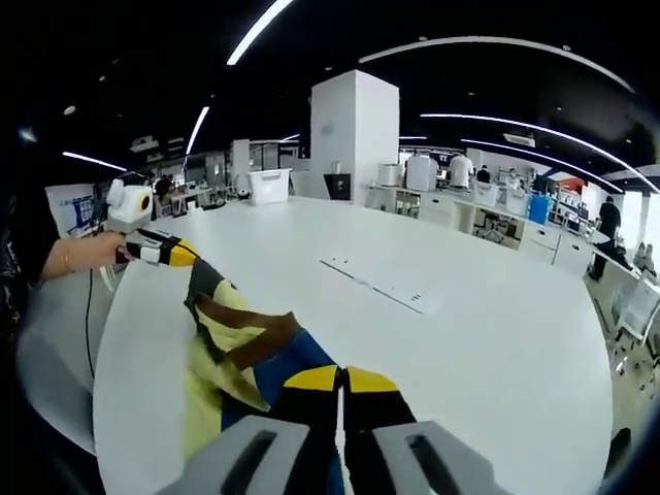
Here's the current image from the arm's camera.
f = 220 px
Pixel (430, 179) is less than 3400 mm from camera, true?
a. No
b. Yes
b
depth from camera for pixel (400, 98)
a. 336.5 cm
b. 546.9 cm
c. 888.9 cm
a
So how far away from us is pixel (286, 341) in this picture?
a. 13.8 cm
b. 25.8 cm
a
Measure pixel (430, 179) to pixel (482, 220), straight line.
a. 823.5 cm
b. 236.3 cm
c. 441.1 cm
b
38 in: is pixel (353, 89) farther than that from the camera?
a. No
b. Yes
b
